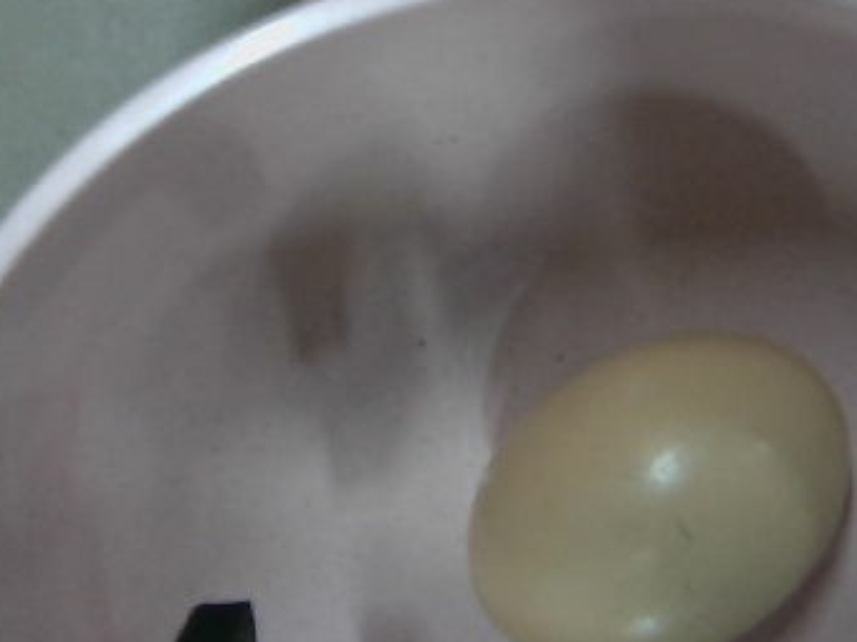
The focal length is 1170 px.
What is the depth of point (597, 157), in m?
0.172
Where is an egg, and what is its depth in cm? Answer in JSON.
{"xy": [663, 501], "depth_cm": 15.6}
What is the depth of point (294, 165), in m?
0.154
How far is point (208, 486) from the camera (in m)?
0.172
